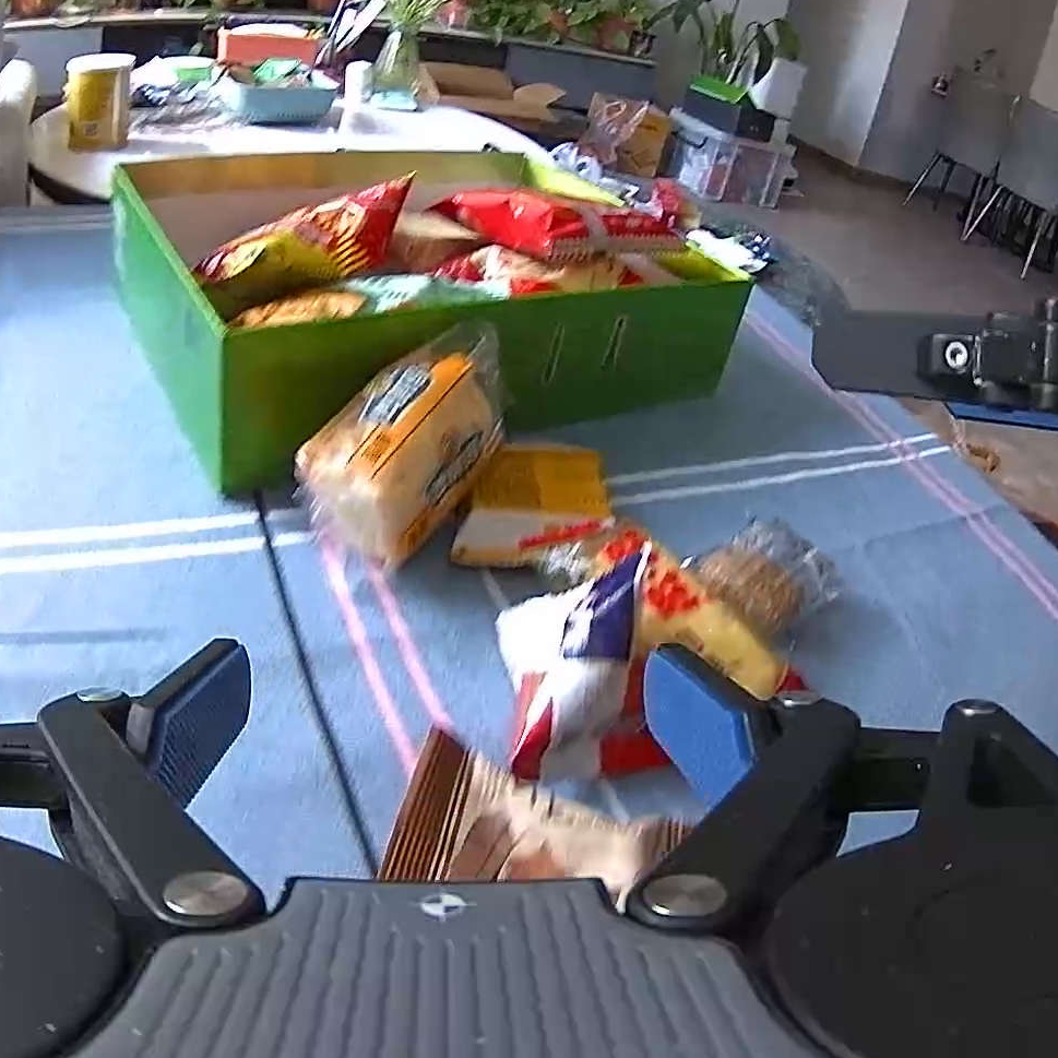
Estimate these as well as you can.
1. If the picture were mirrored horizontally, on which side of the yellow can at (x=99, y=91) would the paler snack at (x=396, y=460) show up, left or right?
left
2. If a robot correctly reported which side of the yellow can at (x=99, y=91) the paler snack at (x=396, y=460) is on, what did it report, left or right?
right
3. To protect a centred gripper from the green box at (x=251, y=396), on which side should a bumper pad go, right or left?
left
